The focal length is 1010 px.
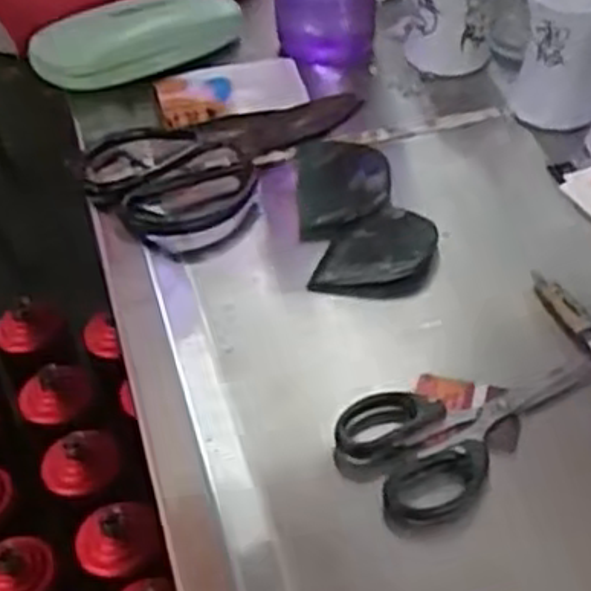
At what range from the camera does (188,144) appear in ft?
2.06

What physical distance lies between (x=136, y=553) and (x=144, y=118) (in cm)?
43.8

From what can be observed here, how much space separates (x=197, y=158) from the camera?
0.62 m

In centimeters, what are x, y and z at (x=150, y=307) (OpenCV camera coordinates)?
(-7.4, 0.6, 52.2)

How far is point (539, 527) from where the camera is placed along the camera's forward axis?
1.468 feet

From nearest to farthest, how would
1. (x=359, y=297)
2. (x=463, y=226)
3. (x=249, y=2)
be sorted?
(x=359, y=297) < (x=463, y=226) < (x=249, y=2)

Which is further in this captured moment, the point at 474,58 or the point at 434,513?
the point at 474,58

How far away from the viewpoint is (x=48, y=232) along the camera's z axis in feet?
5.58

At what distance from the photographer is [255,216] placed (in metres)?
0.59

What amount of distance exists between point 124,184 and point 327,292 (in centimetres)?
14.9

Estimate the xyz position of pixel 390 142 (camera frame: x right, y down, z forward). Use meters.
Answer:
(0.060, -0.096, 0.642)

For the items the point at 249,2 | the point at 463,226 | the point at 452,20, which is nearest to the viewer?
the point at 463,226

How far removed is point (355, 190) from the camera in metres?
0.59

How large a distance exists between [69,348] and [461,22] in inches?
23.44

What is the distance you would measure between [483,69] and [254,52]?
6.39 inches

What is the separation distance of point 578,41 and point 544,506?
0.982 feet

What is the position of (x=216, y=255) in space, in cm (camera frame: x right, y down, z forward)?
(-4.4, -2.2, 56.1)

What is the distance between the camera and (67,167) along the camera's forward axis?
1.70 metres

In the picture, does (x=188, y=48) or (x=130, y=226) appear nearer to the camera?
(x=130, y=226)

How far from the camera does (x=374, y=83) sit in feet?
2.22

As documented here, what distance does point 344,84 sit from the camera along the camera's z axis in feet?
2.24

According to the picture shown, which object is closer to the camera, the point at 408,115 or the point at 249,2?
the point at 408,115

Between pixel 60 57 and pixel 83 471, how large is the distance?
18.21 inches
